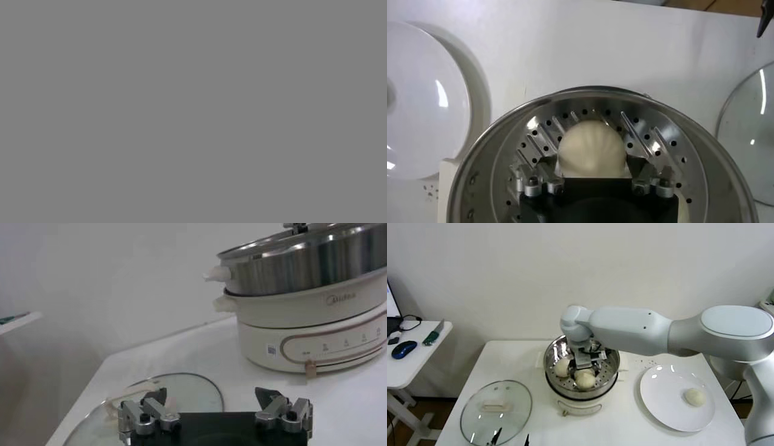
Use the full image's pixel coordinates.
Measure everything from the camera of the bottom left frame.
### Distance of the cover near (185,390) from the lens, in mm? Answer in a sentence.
The z-distance from the camera to the cover near (185,390) is 431 mm.

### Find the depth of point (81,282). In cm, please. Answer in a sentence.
Point (81,282) is at a depth of 70.4 cm.

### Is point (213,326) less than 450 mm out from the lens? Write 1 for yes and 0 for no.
0

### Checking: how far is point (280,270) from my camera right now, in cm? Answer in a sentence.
Point (280,270) sits 30.6 cm from the camera.

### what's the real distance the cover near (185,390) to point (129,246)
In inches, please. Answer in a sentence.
The vector from the cover near (185,390) to point (129,246) has a length of 18.9 in.

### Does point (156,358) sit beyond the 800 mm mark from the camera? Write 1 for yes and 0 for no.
0

